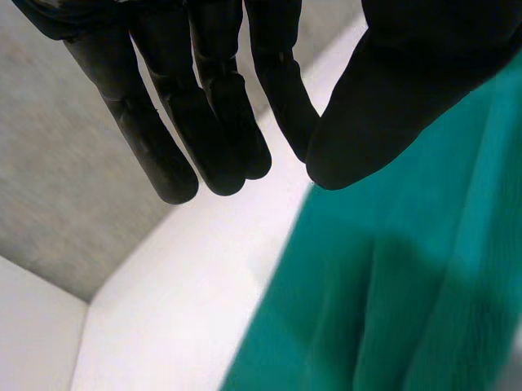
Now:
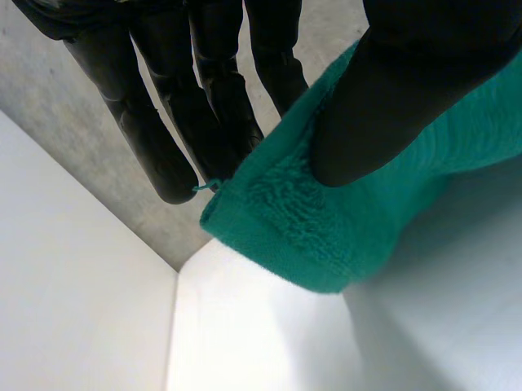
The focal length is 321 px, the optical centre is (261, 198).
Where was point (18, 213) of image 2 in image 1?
out of view
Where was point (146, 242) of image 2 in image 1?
[47, 278]
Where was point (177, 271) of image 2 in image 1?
[87, 302]
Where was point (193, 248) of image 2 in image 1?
[104, 275]
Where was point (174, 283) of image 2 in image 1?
[84, 317]
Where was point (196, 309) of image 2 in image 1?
[99, 348]
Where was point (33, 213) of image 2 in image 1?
out of view
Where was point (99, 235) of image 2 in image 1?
out of view
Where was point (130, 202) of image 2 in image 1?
[19, 238]
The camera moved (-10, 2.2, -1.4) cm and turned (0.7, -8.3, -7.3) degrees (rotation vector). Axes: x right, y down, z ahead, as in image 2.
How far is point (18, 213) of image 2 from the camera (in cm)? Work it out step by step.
In image 1: out of view, so can't triangulate
Depth by eye: about 46.3 cm
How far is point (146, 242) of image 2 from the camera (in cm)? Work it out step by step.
In image 1: (47, 278)
Lens distortion: small
Without the rotation = (47, 278) rotated by (-0.7, 8.3, 7.3) degrees = (100, 253)
Shift in x = 100 - 146 = -46 px
Pixels from centre = 100 - 261 = -161 px
Depth = (focal length * move right - pixels from centre * move ahead) / shift = (321 * (-10) - (-161) * (-1.4)) / (-46) = (-3210 - 225.4) / (-46) = -3435.4 / (-46) = 74.7 cm
